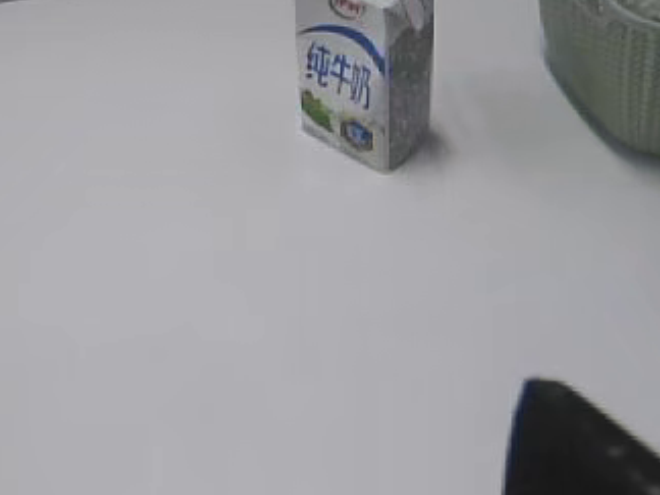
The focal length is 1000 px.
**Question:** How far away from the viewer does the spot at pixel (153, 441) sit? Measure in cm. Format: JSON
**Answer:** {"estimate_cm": 43.9}

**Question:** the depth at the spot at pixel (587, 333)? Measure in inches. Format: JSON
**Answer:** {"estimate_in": 18.5}

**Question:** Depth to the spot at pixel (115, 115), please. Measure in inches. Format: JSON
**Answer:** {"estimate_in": 23.7}

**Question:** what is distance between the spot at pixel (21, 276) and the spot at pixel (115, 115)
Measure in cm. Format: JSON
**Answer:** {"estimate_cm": 13.6}

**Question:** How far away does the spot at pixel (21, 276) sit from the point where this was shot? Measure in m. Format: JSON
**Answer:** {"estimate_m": 0.512}

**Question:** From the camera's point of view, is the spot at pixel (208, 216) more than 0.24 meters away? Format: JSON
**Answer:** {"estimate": true}

